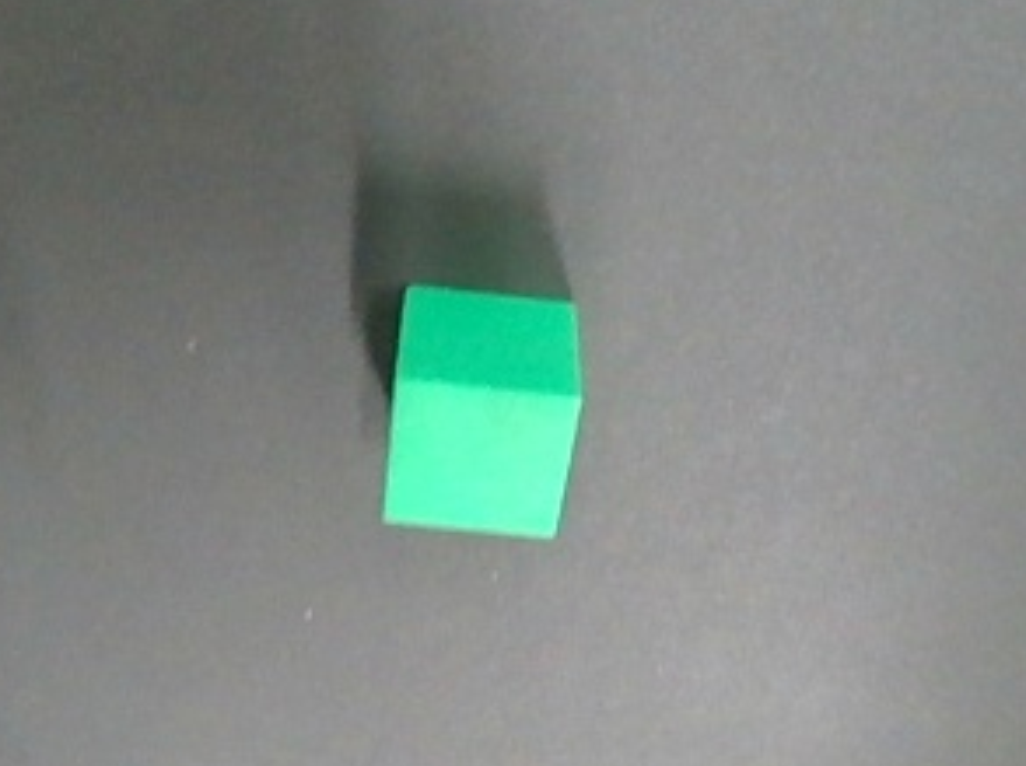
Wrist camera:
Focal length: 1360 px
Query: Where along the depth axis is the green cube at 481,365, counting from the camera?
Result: Around 25.7 centimetres
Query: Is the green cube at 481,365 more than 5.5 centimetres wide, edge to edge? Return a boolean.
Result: False
